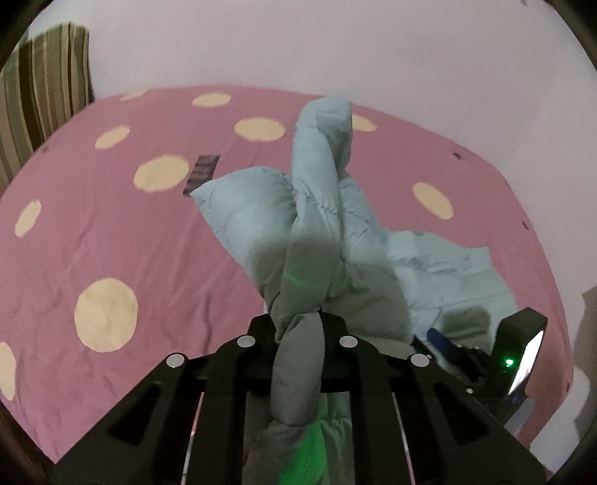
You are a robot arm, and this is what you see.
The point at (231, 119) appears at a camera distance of 46.8 cm.
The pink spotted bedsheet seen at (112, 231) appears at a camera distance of 25.5 cm.
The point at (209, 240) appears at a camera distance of 28.1 cm.
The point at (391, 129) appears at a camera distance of 57.2 cm.
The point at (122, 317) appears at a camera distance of 19.5 cm.
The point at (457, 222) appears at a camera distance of 39.4 cm.
